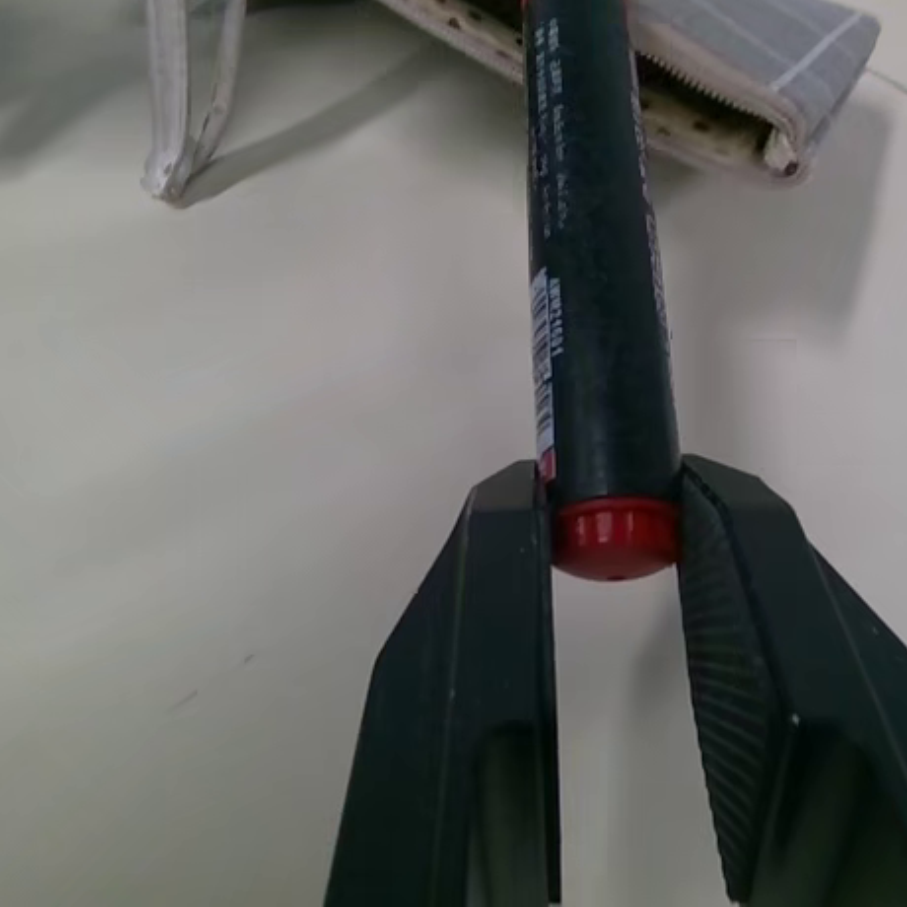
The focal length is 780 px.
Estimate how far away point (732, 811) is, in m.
0.069
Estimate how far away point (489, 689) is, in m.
0.061
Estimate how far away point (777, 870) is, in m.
0.065
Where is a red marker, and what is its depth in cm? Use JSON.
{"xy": [594, 296], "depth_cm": 10.0}
